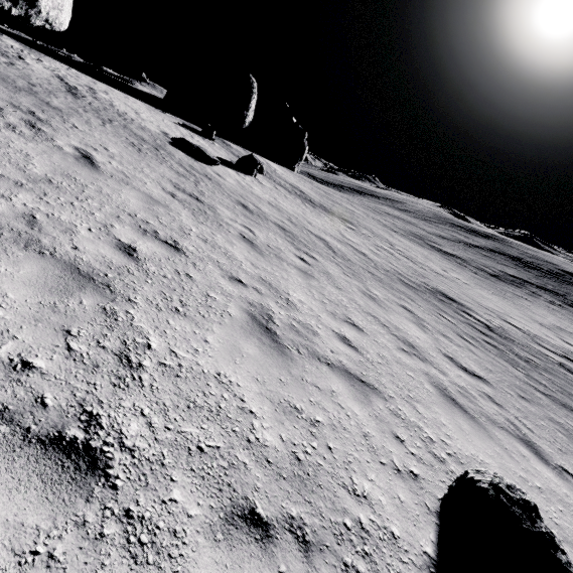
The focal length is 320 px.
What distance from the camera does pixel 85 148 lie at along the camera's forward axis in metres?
7.86

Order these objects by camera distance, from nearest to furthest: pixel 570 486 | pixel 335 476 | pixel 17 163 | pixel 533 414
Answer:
pixel 335 476 < pixel 17 163 < pixel 570 486 < pixel 533 414

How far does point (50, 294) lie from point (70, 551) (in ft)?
7.80

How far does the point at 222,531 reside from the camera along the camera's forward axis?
234cm

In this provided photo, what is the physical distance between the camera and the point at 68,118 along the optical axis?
9.47 meters

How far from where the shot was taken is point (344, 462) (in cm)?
355

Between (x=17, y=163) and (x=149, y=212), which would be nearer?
(x=17, y=163)

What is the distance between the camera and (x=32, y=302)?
3088 mm

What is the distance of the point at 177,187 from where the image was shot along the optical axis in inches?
369

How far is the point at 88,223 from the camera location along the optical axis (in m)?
4.92

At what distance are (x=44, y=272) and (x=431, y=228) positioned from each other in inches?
2228

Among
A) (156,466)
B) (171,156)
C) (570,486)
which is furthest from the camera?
(171,156)

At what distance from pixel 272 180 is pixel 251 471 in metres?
25.1

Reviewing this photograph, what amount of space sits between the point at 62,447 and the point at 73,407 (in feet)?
1.09

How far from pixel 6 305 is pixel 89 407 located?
1.32 metres

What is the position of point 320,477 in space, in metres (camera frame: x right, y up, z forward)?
(0.33, -1.85, 3.21)

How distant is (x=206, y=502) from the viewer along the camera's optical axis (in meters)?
2.45

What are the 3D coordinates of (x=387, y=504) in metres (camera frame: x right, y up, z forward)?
(1.01, -2.19, 3.37)

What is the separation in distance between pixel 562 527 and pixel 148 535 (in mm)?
5615

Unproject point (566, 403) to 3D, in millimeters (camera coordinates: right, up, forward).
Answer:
(8678, -3600, 10381)

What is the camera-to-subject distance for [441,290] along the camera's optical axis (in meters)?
18.6

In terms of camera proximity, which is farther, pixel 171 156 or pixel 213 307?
pixel 171 156
